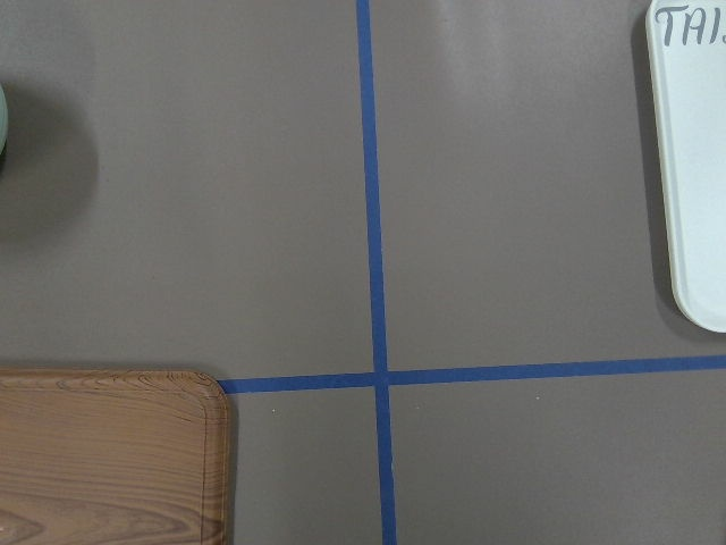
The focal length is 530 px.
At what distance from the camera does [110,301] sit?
38.6cm

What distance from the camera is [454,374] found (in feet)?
1.261

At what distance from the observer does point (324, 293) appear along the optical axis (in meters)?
0.388

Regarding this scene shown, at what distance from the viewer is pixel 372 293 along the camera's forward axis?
38.9cm

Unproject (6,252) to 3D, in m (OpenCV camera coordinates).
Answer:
(-0.264, -0.017, 0.388)

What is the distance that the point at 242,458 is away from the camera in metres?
0.377

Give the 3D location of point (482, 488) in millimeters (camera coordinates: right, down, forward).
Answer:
(85, 152, 377)

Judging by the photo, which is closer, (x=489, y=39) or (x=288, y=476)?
(x=288, y=476)

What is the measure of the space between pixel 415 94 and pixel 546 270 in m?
0.165

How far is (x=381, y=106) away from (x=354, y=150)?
1.58 inches

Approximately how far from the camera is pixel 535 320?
0.388m

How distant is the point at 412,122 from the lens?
1.311ft

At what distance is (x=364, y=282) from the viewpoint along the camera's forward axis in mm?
389

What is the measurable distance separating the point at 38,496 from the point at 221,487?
0.406 feet

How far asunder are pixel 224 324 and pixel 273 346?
40mm

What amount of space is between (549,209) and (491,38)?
140 mm

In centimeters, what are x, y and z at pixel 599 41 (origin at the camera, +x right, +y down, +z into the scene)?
(18.2, -18.0, 40.6)

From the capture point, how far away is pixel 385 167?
396 mm

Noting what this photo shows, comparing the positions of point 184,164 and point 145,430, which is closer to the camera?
point 145,430

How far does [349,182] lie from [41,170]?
0.231 m
